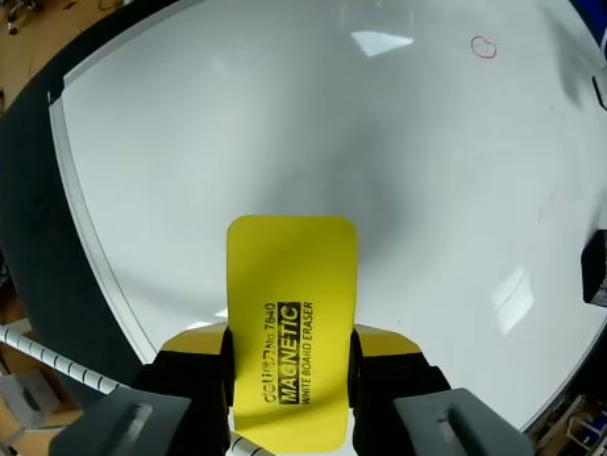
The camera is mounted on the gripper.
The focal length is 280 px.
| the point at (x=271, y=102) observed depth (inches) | 6.7 |
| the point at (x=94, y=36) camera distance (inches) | 6.2 |
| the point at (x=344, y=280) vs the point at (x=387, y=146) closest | point at (x=344, y=280) |
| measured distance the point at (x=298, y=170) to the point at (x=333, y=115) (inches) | 1.8 |
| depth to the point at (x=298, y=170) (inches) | 6.7 |
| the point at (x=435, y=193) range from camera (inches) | 7.0 |
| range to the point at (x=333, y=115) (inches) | 6.8 |
